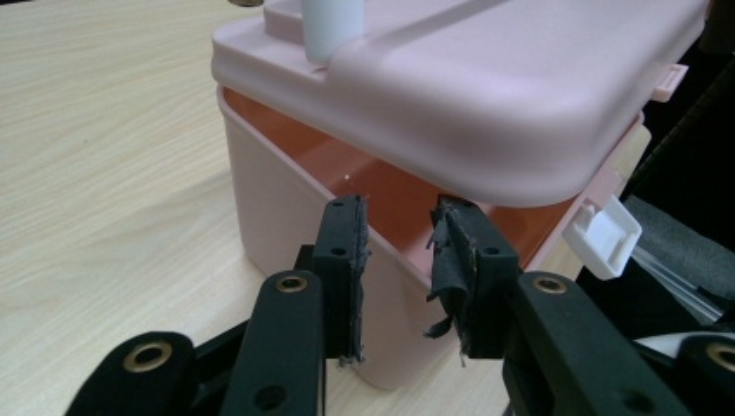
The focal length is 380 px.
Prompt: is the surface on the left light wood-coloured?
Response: yes, it is

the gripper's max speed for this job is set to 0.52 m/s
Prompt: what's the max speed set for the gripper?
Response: 0.52 m/s

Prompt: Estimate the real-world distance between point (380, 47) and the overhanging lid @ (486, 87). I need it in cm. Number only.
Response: 3.1

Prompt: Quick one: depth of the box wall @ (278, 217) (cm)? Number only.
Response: 18.7

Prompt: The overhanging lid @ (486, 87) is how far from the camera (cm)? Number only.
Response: 8.3

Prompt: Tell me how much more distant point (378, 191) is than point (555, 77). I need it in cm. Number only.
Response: 22.1

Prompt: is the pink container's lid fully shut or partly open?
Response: the lid is partly open, with a gap showing the inside.

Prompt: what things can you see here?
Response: a pink box with a lid, a white latch, a light wood surface, black gripper jaws

